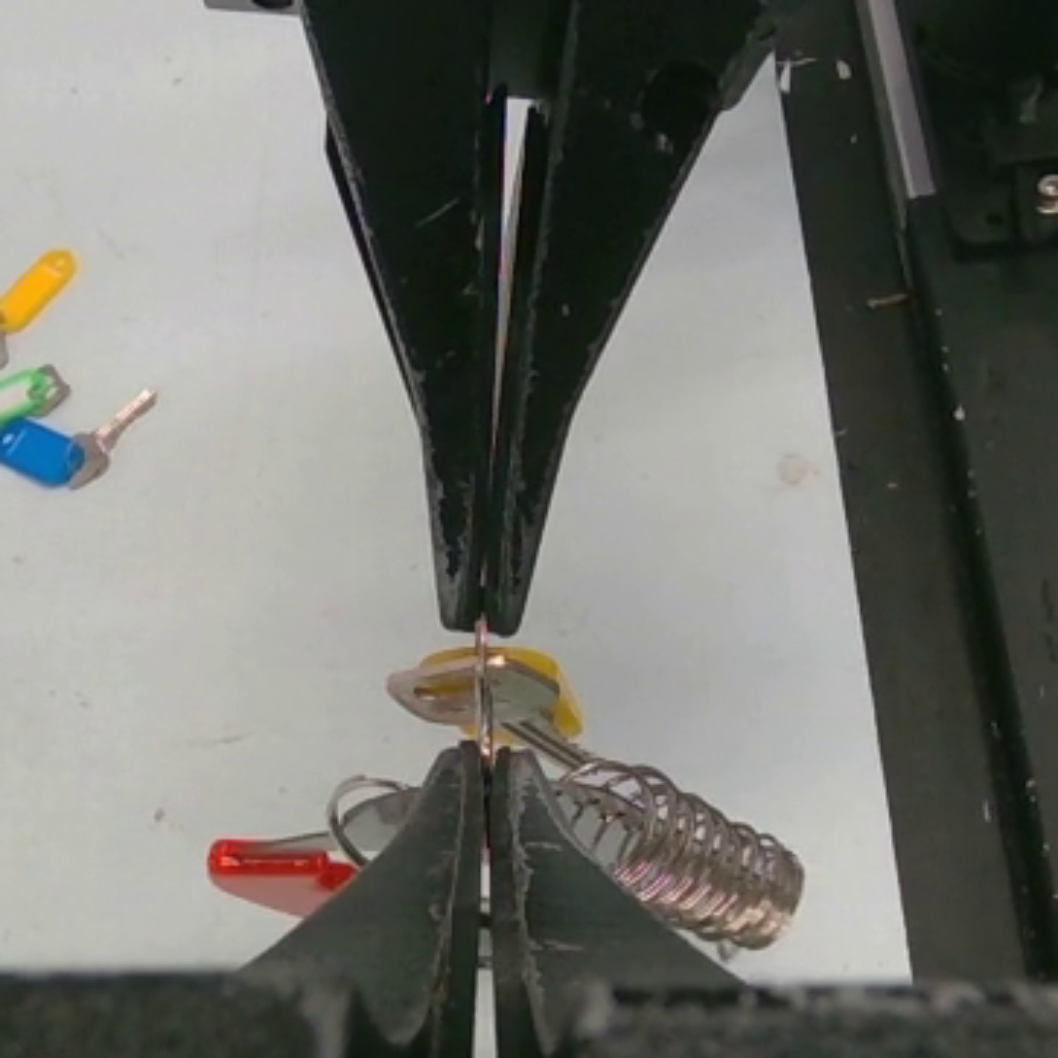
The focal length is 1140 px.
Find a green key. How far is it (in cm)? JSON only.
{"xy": [33, 392], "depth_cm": 49.3}
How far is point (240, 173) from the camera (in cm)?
52.4
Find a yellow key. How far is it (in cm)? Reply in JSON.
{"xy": [53, 272], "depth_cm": 52.2}
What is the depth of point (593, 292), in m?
0.128
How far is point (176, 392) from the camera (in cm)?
48.1
